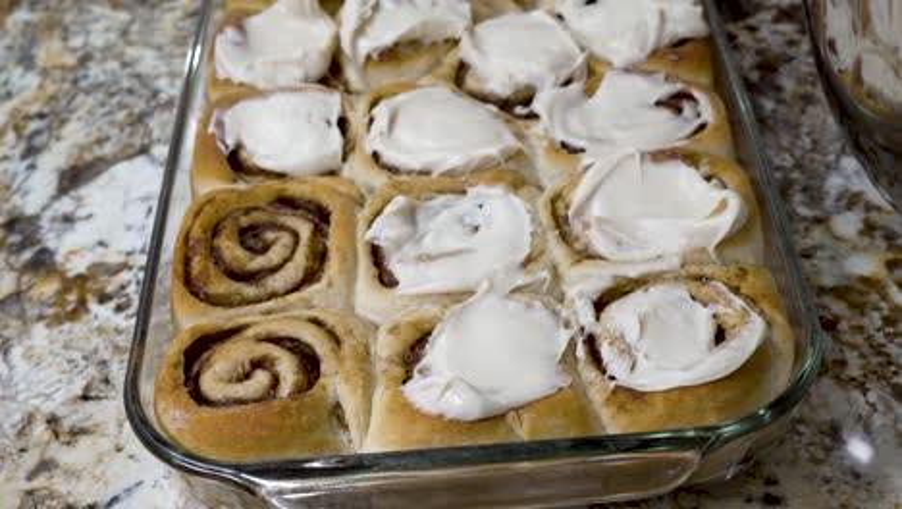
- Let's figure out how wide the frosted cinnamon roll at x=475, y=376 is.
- 6.9 centimeters
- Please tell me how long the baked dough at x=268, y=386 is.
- 7.7 centimeters
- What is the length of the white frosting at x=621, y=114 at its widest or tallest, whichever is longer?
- 7.2 centimeters
